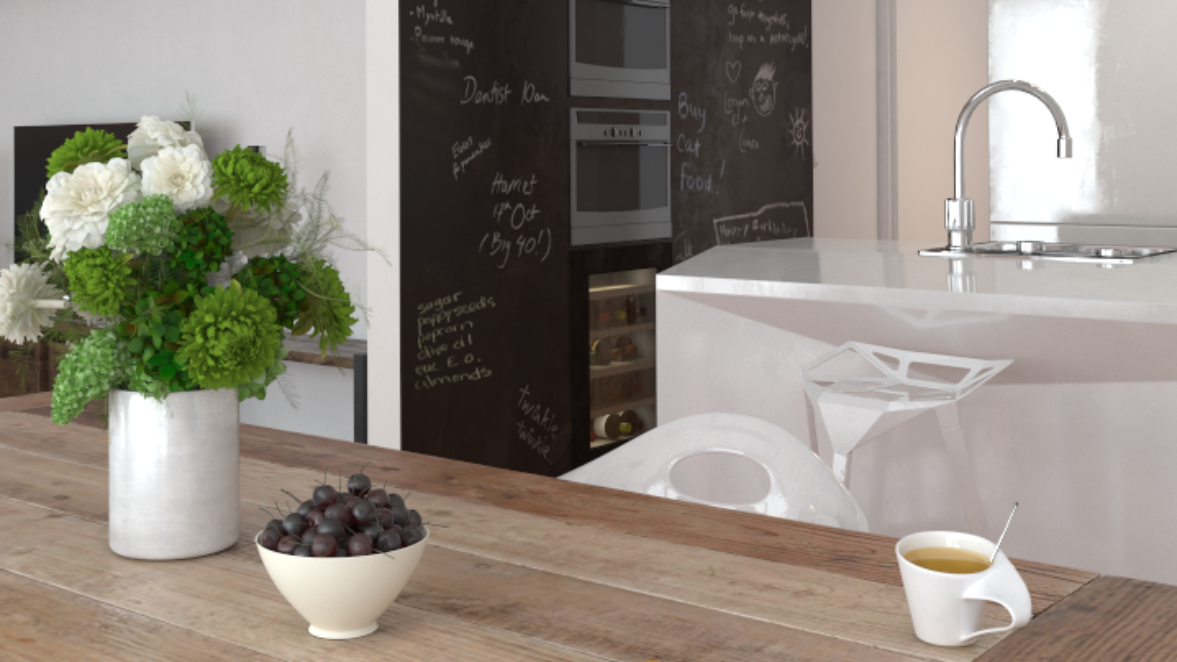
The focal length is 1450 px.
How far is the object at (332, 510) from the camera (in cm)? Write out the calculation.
Edge pixels: (258, 534), (425, 534)
Real span ≈ 14.2 cm
Span in pixels = 425 - 258 = 167 px
Depth = focal length × real span / span in pixels = 1450 × 14.2 / 167 = 123.3 cm
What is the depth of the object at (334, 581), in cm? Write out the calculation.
Edge pixels: (257, 550), (429, 540)
Real span ≈ 14.6 cm
Span in pixels = √((429 - 257)² + (550 - 540)²) = 172 px
Depth = focal length × real span / span in pixels = 1450 × 14.6 / 172 = 123.1 cm
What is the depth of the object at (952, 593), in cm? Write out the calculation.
Edge pixels: (904, 588), (1027, 588)
Real span ≈ 10.1 cm
Span in pixels = 1027 - 904 = 123 px
Depth = focal length × real span / span in pixels = 1450 × 10.1 / 123 = 119.1 cm
